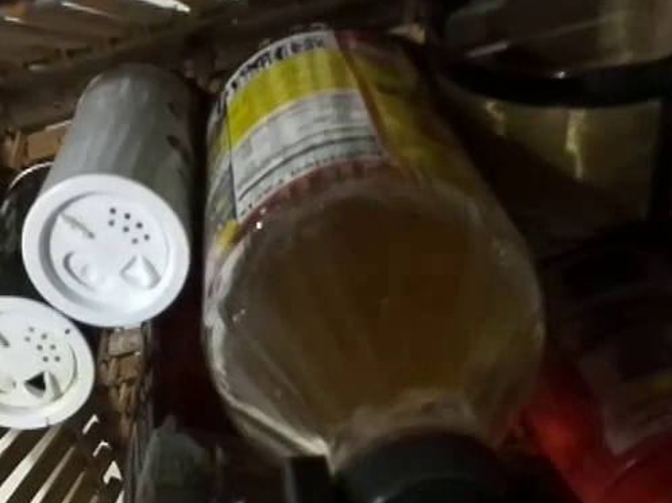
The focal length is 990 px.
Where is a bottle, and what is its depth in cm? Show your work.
Position in the image: (373, 314)
Opposite edges: (204, 322), (541, 322)
Size in pixels = 541 − 204 = 337 px
Physical size ≈ 6.7 cm
Distance from the camera = focal length × physical size / size in pixels = 990 × 6.7 / 337 = 19.7 cm
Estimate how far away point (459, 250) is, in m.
0.191
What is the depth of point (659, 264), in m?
0.320
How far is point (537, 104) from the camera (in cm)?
23.5
